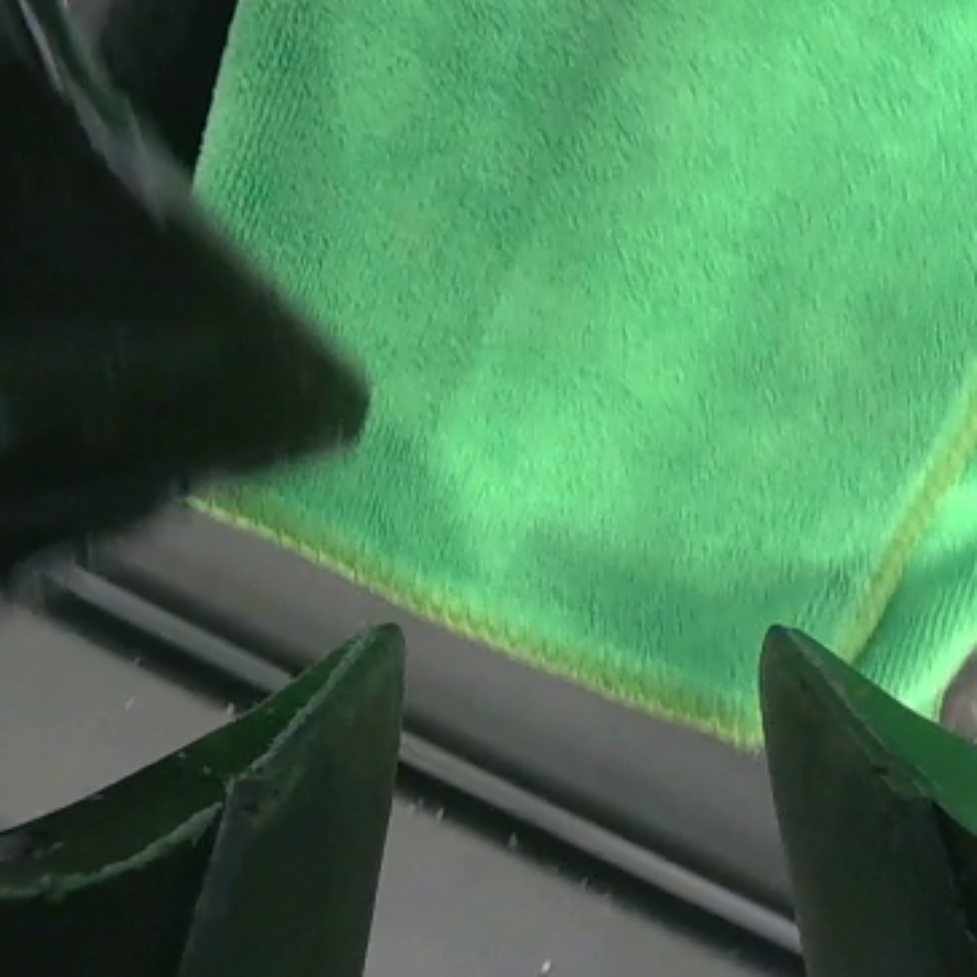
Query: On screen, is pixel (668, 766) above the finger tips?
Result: Nope.
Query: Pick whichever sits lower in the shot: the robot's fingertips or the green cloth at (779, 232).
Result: In the shot, the robot's fingertips appear lower than the green cloth at (779, 232).
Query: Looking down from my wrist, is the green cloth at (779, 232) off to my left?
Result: Nope
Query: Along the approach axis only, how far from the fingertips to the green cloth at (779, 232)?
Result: 67 mm ahead.
